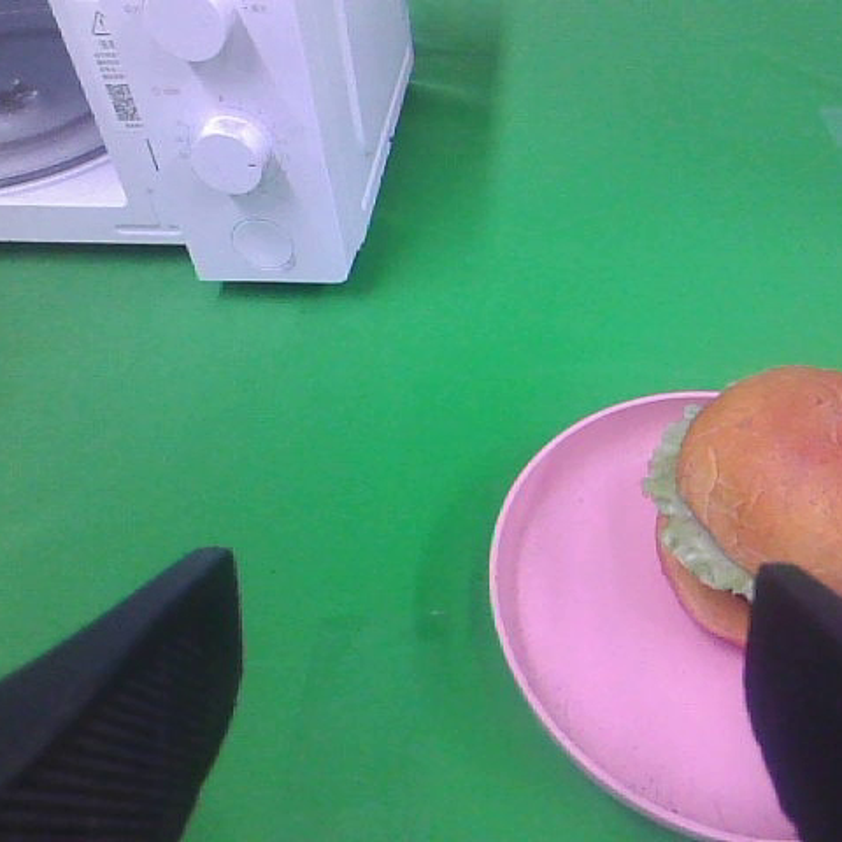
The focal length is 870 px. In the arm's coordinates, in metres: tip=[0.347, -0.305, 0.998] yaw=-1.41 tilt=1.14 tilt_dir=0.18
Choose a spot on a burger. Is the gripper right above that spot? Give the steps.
Burger: pixel (811, 493)
Going straight down, the gripper lands: below the picture
Error right in the picture ≈ 0.114 m
Error up in the picture ≈ 0.137 m
Picture right, in the arm's axes = (cos(yaw), sin(yaw)) = (cos(-1.41), sin(-1.41)) = (0.160, -0.987)
Picture up, in the arm's axes = (-sin(yaw), cos(yaw)) = (0.987, 0.160)
Move = error right × picture right + error up × picture up = 0.114 × (0.160, -0.987) + 0.137 × (0.987, 0.160) = (0.153, -0.091) m
Target = tip + move = (0.347, -0.305) + (0.153, -0.091) = (0.500, -0.396) m
Distance to move = √(0.153² + (-0.091)²) = 0.178 m
Lined up (within 0.02 m)? 0.178 ≥ 0.02, so no
